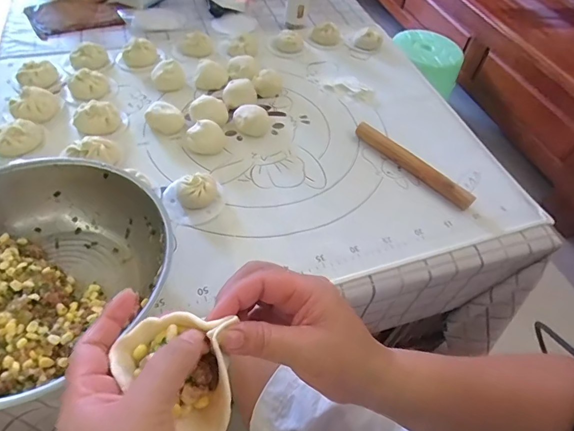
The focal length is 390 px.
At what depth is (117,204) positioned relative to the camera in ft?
1.555

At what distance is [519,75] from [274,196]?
1.036 m

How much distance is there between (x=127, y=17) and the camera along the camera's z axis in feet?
2.654

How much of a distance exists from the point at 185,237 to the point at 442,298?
1.275 feet

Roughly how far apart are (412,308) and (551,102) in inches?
37.37

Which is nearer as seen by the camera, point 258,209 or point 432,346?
point 258,209

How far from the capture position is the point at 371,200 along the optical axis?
22.00 inches

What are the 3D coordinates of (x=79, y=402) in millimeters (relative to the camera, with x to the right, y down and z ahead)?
(-103, 93, 194)

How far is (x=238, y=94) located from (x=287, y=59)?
0.621ft

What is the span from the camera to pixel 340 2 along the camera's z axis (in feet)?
3.169

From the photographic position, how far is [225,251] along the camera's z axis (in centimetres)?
49.1

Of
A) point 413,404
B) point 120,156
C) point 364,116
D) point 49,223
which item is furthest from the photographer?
point 364,116

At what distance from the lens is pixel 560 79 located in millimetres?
1135

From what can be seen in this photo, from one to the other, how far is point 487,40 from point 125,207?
52.17 inches

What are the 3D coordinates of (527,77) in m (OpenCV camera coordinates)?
(0.711, -0.406, 1.152)

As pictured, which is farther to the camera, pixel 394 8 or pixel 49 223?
pixel 394 8

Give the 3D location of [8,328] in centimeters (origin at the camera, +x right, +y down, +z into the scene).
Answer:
(-25.9, 10.5, 36.3)

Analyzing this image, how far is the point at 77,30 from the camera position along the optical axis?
76.8cm

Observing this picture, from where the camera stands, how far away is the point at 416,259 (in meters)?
0.511

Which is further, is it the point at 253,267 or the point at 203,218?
the point at 203,218

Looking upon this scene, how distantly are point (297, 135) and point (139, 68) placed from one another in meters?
0.336

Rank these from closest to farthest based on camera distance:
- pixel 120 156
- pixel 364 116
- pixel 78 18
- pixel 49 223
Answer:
1. pixel 49 223
2. pixel 120 156
3. pixel 364 116
4. pixel 78 18

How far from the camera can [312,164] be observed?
60.5 centimetres
